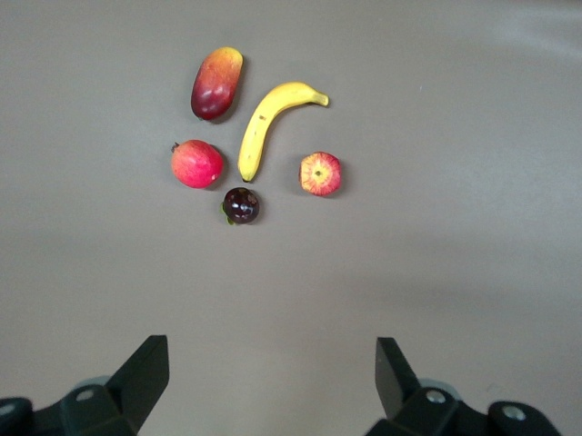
* **measured distance the spot at (x=64, y=305) to the apple located at (x=321, y=173):** 54.5 centimetres
* **measured distance the spot at (x=130, y=187) to the banana located at (x=267, y=120):** 27.8 centimetres
* **measured distance the spot at (x=86, y=72) to the spot at (x=515, y=242):** 79.3 centimetres
